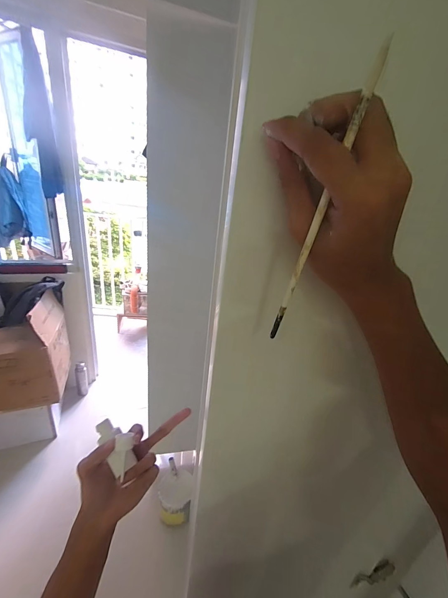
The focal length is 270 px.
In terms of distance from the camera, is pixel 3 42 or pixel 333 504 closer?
pixel 333 504

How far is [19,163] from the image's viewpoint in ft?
5.639

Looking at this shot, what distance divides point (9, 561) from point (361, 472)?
166.8 cm

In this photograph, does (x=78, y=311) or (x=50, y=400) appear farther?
(x=78, y=311)

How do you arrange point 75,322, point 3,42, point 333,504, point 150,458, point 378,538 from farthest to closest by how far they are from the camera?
point 75,322 > point 3,42 > point 378,538 > point 333,504 > point 150,458

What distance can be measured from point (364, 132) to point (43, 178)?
1806 millimetres

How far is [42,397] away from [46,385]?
0.283 ft

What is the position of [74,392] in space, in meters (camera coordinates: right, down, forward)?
(-1.019, 0.639, 1.936)

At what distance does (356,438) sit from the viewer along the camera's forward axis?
40.6 cm

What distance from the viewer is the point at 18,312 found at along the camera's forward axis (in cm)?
147.1

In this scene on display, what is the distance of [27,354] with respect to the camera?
1.433 metres

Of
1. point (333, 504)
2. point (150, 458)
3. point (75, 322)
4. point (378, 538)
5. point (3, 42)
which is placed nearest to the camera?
point (150, 458)

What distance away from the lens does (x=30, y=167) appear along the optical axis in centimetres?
181.5

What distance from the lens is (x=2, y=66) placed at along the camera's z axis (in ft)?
4.578

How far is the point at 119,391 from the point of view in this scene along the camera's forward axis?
2.192m

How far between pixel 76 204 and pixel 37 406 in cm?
115.5

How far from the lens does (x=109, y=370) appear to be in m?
2.339

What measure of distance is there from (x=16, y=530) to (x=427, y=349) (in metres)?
1.896

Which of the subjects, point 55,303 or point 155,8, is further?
point 55,303

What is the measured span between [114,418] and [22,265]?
1.174m

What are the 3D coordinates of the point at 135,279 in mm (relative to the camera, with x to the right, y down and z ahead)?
(-832, -192, 2629)

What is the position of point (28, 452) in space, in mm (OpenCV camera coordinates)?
(-1089, 855, 1597)

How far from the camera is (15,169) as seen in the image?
1.683 metres
